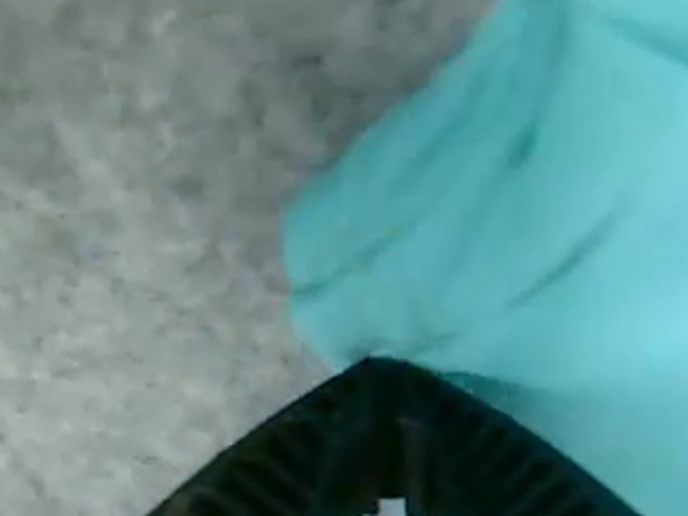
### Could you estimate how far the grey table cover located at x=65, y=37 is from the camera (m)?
0.111 m.

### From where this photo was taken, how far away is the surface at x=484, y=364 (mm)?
120 mm.

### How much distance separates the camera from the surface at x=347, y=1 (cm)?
9.8 cm.

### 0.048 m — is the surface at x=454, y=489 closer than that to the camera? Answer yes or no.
No.

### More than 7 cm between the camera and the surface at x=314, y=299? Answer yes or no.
Yes.

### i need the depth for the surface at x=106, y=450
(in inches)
6.1 in.

